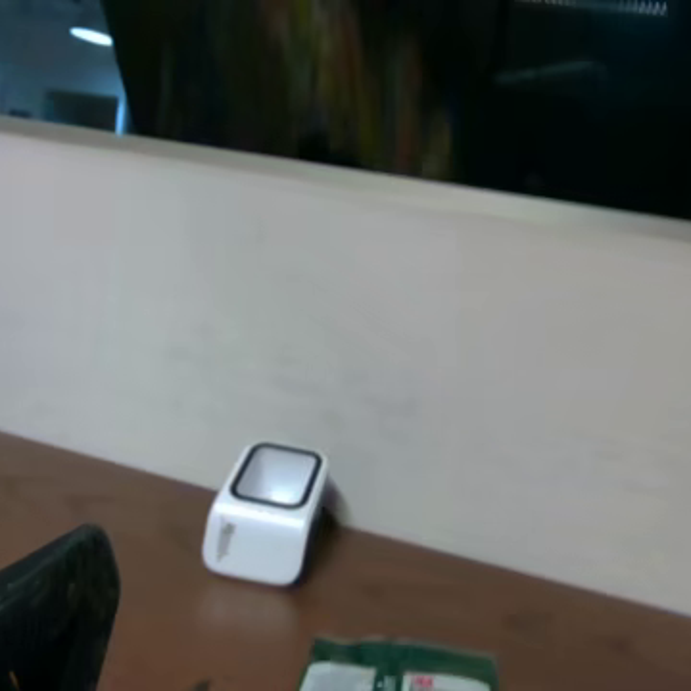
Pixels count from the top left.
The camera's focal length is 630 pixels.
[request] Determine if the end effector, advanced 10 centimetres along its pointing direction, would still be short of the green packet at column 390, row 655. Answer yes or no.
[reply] yes
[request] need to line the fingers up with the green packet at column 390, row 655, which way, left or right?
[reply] left
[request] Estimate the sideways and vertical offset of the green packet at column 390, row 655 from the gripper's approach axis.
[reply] 2.1 centimetres to the left; 33.0 centimetres down
